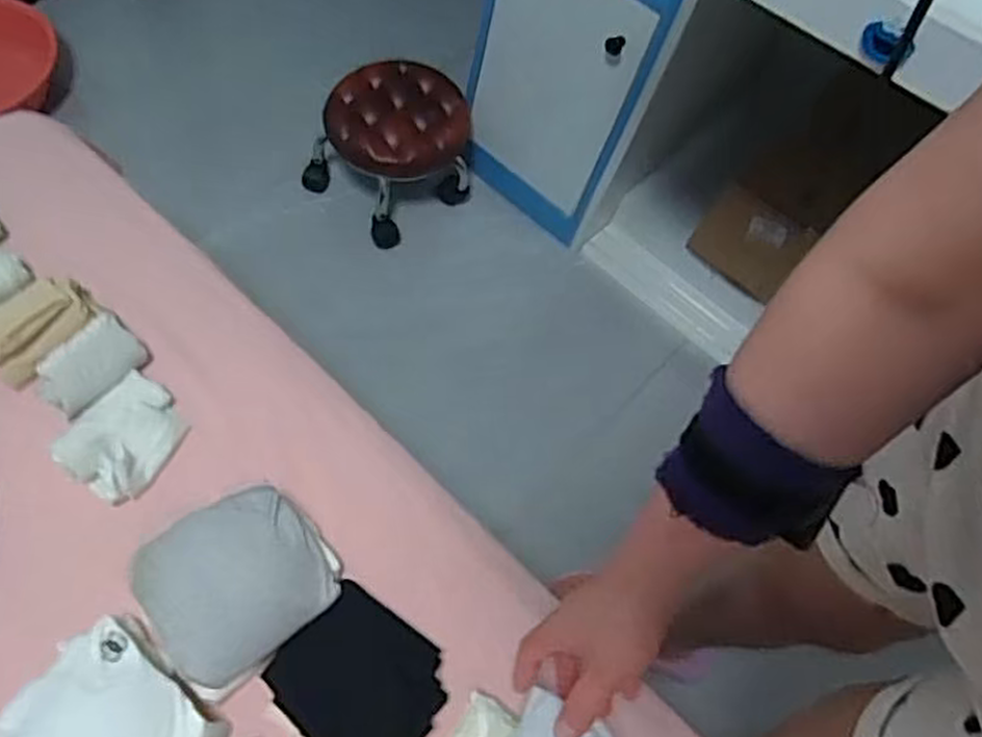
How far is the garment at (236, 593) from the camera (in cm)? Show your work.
Edges: (153, 642), (317, 527)
True size ≈ 16.4 cm
Size in the image = √((317 - 153)² + (642 - 527)²) = 200 px
Focal length ≈ 770 px
Distance = focal length · true size / size in the image = 770 · 16.4 / 200 = 63.1 cm
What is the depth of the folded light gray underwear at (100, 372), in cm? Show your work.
Edges: (48, 403), (131, 330)
True size ≈ 10.6 cm
Size in the image = √((131 - 48)² + (403 - 330)²) = 111 px
Distance = focal length · true size / size in the image = 770 · 10.6 / 111 = 73.5 cm
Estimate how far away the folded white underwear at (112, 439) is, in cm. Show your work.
Edges: (76, 481), (168, 390)
True size ≈ 12.1 cm
Size in the image = √((168 - 76)² + (481 - 390)²) = 129 px
Distance = focal length · true size / size in the image = 770 · 12.1 / 129 = 72.2 cm
